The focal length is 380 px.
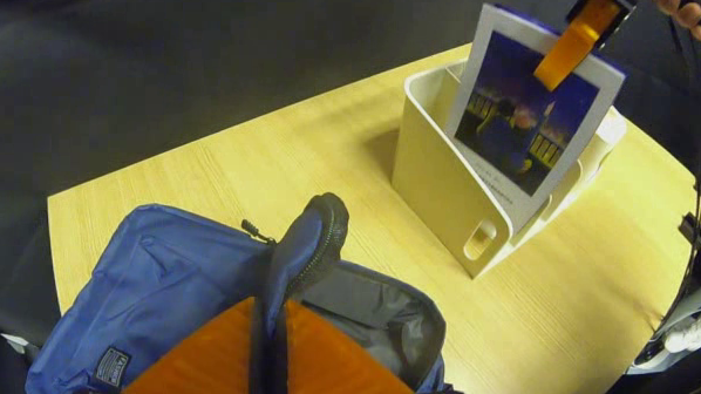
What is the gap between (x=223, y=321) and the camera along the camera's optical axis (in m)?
0.121

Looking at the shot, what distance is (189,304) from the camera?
39.7 cm

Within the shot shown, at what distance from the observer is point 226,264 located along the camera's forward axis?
1.420ft

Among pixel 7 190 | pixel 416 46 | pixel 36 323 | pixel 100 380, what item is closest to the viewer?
pixel 100 380

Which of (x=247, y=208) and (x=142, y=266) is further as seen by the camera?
(x=247, y=208)

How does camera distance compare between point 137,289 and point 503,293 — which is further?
point 503,293

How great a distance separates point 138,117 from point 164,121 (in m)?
0.044

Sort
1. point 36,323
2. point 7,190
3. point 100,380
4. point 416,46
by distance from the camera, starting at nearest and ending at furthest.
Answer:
point 100,380, point 7,190, point 36,323, point 416,46

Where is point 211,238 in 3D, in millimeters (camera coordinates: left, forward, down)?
(172, 447, 63)

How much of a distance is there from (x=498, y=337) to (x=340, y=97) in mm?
538

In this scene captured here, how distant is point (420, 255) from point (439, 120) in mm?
215

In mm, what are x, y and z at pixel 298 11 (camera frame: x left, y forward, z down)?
(62, 467, -297)

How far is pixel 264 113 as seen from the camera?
0.617 m

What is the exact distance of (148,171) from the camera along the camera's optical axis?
0.535 metres

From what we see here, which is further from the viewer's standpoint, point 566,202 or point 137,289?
point 566,202

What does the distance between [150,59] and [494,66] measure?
0.415 m

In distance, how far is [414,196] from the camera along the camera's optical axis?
54.8 cm

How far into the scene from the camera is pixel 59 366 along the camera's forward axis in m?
0.303

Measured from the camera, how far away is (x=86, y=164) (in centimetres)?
46.7

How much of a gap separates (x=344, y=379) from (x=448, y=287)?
429 mm

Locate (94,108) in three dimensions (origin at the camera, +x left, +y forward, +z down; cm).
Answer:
(33.6, 39.9, -12.8)

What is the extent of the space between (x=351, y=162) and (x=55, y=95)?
0.452 meters

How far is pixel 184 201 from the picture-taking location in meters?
0.515
